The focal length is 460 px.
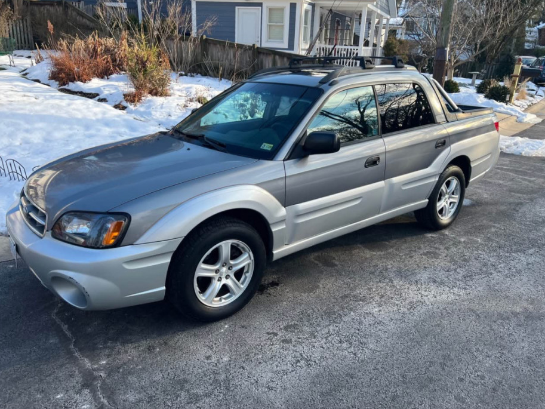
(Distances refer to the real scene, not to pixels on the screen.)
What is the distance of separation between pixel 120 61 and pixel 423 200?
942 centimetres

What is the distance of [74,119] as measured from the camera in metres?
8.18

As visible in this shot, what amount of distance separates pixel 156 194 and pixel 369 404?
1.82 meters

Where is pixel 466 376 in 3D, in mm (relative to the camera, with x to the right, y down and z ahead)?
(1209, 1071, 2890)

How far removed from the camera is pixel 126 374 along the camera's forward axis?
2.85 metres

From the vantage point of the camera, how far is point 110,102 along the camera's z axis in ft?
32.4

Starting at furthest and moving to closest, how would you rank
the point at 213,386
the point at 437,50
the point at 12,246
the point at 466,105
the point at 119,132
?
the point at 437,50 → the point at 119,132 → the point at 466,105 → the point at 12,246 → the point at 213,386

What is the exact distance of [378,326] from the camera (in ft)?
11.2

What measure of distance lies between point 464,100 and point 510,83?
356cm

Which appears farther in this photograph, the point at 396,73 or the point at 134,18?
the point at 134,18

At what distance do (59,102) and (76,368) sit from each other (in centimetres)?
729

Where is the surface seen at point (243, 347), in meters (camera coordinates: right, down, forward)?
(-0.20, 0.97, 3.15)

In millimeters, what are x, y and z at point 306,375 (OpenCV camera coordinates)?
(210, 1058, 2870)

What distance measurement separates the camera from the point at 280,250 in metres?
3.66

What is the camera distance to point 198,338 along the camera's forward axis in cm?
322

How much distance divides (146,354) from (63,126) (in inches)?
235

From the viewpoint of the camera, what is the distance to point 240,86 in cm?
458

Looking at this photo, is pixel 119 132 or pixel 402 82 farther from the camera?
pixel 119 132

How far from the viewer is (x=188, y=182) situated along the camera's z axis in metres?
3.16

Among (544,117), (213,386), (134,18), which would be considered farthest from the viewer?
(134,18)

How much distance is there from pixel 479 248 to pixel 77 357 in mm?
3900

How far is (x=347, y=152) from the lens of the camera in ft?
12.9
